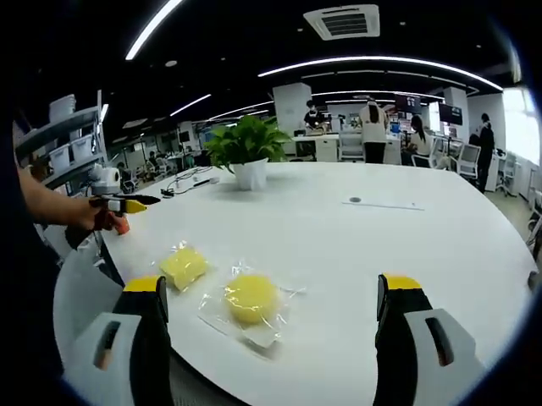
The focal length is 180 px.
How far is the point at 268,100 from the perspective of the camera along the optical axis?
551.8cm

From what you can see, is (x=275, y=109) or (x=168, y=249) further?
(x=275, y=109)

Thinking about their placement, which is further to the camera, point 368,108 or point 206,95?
point 206,95

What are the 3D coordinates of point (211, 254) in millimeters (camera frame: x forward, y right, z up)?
(400, -147, -132)

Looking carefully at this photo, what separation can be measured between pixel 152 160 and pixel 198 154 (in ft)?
6.338

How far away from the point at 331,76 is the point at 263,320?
6.149 metres

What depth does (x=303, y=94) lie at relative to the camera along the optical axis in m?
5.035

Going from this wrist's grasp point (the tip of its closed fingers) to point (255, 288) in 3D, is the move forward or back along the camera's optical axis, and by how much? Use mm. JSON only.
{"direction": "forward", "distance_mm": 118}

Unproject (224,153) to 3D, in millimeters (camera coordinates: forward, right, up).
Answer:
(721, -201, 196)

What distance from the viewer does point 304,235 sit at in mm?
423

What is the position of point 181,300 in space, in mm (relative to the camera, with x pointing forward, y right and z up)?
(267, -172, -192)

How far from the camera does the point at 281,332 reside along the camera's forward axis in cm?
20.1

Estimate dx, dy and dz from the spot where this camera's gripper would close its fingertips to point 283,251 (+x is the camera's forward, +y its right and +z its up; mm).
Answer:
(252, 13, -59)

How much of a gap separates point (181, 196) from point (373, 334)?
0.971 meters

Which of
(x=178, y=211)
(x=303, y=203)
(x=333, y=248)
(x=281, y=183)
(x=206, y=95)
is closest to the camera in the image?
(x=333, y=248)

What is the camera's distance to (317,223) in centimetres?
46.3

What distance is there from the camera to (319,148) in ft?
10.013

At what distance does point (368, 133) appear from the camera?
2.266 metres

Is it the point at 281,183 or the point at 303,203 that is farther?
the point at 281,183

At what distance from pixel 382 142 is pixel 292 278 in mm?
2728

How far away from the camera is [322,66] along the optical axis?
3.684 metres

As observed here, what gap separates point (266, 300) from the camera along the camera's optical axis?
224 mm

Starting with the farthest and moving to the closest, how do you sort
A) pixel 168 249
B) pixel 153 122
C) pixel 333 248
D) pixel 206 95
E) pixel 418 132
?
pixel 153 122 → pixel 206 95 → pixel 418 132 → pixel 168 249 → pixel 333 248

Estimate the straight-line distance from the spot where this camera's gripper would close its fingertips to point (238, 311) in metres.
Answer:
0.153

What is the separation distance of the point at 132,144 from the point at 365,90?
8.363 metres

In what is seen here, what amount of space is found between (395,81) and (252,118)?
6312 millimetres

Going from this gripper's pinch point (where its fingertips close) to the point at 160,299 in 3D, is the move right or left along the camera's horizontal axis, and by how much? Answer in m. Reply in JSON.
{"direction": "left", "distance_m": 0.074}
